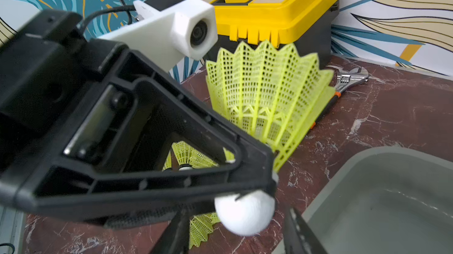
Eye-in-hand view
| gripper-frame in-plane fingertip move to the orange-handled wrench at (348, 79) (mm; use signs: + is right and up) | [218, -63] |
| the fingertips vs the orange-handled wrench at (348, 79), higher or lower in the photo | lower |
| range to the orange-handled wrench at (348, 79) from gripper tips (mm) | 392 |
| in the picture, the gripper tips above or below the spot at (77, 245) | above |
